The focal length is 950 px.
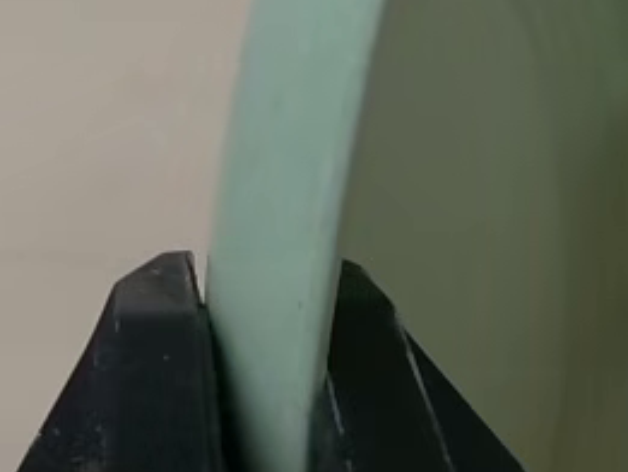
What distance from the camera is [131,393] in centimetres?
6.6

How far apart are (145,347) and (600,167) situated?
5.81 inches

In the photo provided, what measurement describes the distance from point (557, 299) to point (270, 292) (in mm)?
134

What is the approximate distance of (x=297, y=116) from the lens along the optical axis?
7.1 cm

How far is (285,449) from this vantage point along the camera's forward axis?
6.8cm

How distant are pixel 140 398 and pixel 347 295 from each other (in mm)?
20

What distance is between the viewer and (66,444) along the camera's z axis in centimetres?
6.4

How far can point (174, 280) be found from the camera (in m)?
0.078

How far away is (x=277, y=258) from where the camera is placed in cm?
7.0

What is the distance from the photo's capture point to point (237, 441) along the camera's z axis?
0.235 ft

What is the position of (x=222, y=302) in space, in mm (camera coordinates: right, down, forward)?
(-7, 5, 74)

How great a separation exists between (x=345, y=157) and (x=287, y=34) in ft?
0.041

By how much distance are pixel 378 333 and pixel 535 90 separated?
109 millimetres

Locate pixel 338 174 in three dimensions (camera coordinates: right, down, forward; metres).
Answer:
(0.002, -0.004, 0.068)

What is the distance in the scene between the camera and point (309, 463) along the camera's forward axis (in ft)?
0.222

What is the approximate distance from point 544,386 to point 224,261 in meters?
0.131

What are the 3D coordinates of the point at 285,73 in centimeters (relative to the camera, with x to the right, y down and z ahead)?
(-0.2, -1.2, 7.3)

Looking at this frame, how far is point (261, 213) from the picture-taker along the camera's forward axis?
7.2cm
